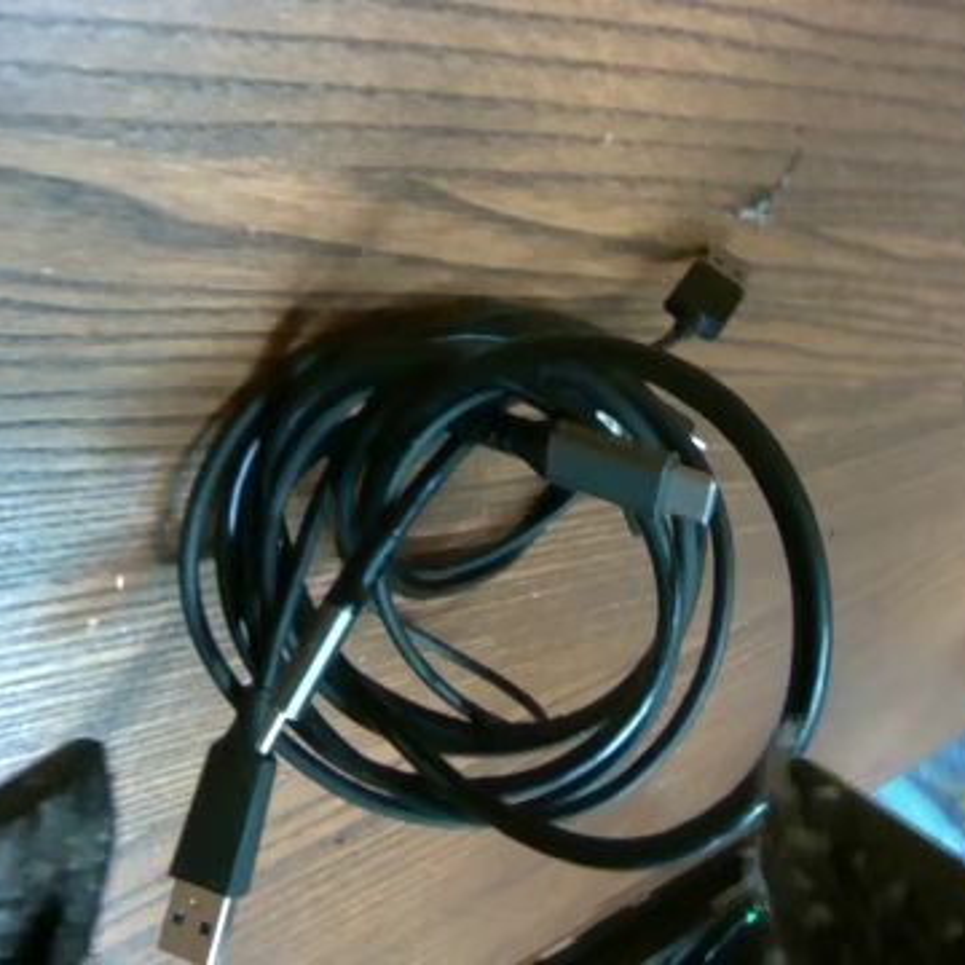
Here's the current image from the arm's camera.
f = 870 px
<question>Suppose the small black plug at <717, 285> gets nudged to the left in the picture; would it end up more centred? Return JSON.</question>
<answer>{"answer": "yes"}</answer>
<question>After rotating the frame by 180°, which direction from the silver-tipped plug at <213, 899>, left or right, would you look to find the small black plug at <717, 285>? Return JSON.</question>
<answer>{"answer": "left"}</answer>
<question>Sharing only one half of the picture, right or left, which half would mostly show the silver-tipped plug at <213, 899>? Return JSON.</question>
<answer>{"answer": "left"}</answer>
